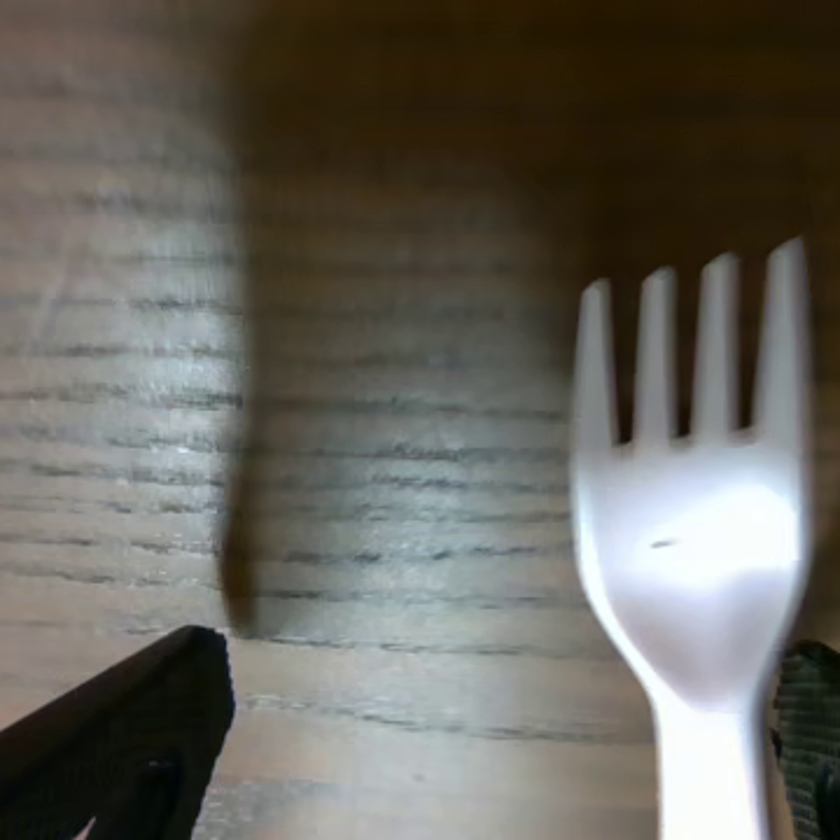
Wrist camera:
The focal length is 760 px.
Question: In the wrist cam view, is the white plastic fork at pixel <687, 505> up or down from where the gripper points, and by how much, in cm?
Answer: up: 3

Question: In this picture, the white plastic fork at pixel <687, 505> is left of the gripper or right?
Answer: right

